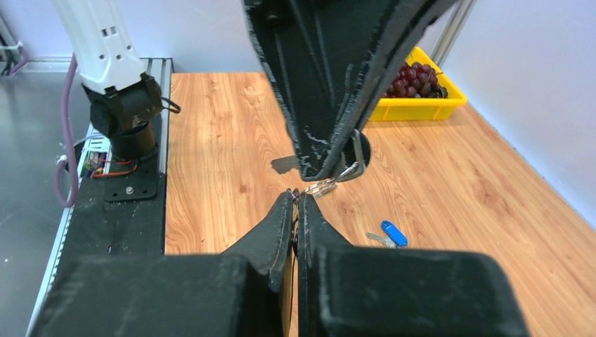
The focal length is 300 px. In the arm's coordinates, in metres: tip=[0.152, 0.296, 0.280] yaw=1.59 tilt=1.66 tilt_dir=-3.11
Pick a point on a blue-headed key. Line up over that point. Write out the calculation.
Blue-headed key: at (398, 238)
Going straight down, the gripper lands: below the image
Offset right in the image ≈ 0.201 m
Offset up in the image ≈ 0.149 m
Image right, in the arm's axes = (cos(yaw), sin(yaw)) = (cos(1.59), sin(1.59)) = (-0.019, 1.000)
Image up, in the arm's axes = (-sin(yaw), cos(yaw)) = (-1.000, -0.019)
Move = offset right · image right + offset up · image up = 0.201 · (-0.019, 1.000) + 0.149 · (-1.000, -0.019) = (-0.153, 0.198) m
New position = tip + move = (0.152, 0.296) + (-0.153, 0.198) = (-0.001, 0.494) m
Distance to move = √((-0.153)² + 0.198²) = 0.250 m
Lined up to begin with (within 0.02 m)? 0.250 ≥ 0.02, so no
